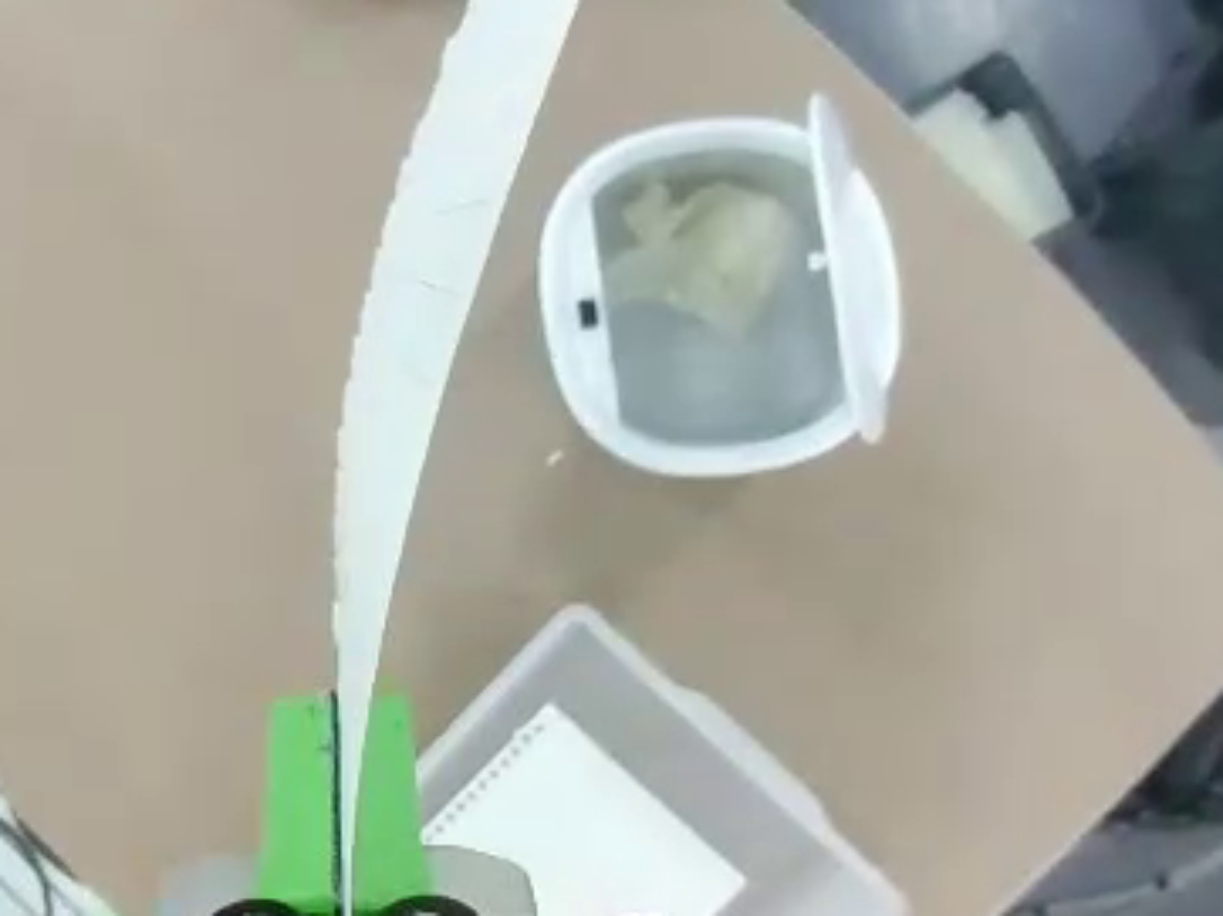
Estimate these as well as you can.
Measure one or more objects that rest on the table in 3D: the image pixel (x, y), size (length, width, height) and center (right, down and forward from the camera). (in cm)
- white trash bin: [721, 295]; [13.2, 11.8, 22.9]; [3.4, -6.0, 47.9] cm

